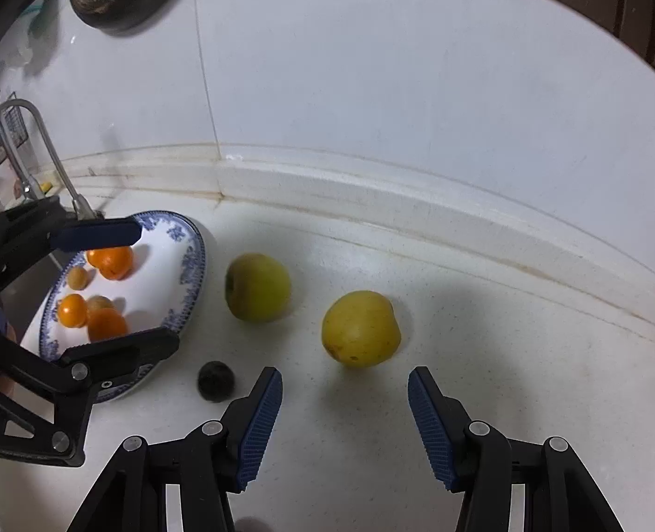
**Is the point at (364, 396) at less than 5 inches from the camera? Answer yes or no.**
no

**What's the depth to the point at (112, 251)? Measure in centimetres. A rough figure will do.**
22 centimetres

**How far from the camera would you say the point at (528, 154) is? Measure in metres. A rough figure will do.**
0.17 metres

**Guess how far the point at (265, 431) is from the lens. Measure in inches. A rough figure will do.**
3 inches

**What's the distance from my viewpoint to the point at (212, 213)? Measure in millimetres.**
293 millimetres

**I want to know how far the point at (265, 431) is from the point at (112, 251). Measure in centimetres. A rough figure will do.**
24 centimetres

